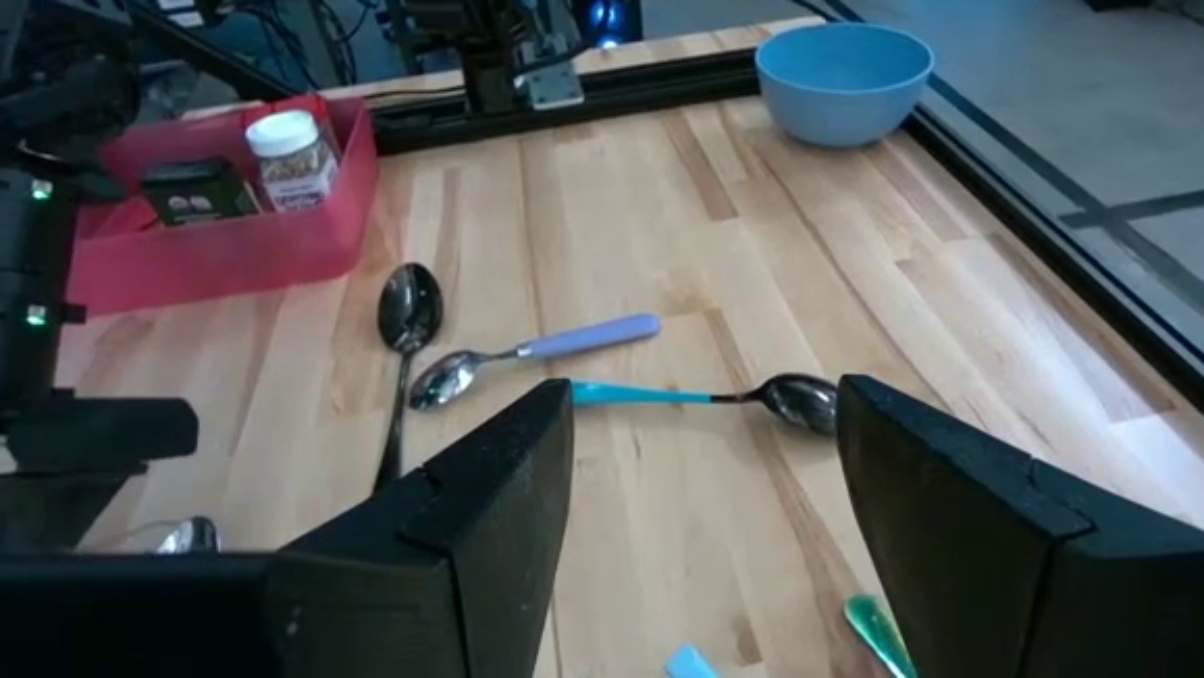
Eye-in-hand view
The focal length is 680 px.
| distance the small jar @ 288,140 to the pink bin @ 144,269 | 0.140 meters |
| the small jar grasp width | 0.050 meters |
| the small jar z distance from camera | 0.466 meters |
